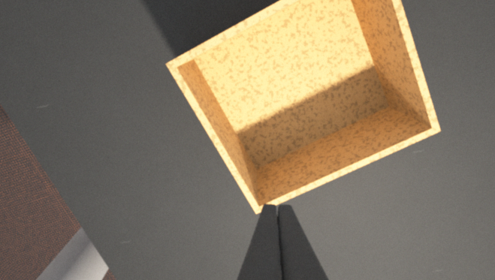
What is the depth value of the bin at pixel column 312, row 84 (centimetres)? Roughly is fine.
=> The bin at pixel column 312, row 84 sits about 31 cm away.
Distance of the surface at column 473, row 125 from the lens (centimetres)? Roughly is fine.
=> Somewhere near 33 cm.
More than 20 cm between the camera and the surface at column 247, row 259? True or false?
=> false
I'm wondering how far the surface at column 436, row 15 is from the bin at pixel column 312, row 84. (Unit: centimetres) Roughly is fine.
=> It's about 14 cm.
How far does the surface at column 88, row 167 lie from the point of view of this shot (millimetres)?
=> It's roughly 348 mm from the lens.
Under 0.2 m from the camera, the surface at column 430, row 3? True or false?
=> false
